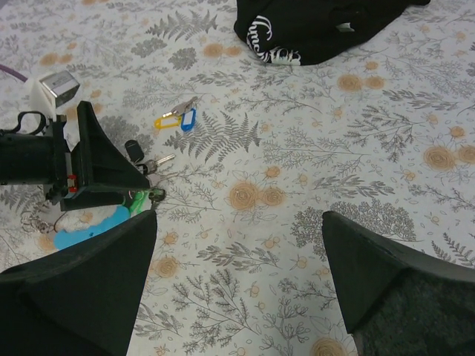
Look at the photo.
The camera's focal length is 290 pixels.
Gripper's leading side when heading for the yellow-tagged key @ (171,122), camera view: right or left?
[A] left
[B] right
[A] left

Relative to the yellow-tagged key @ (171,122), does the gripper go away from or toward it when sliding slightly right in the camera's view?
[A] away from
[B] toward
[A] away from

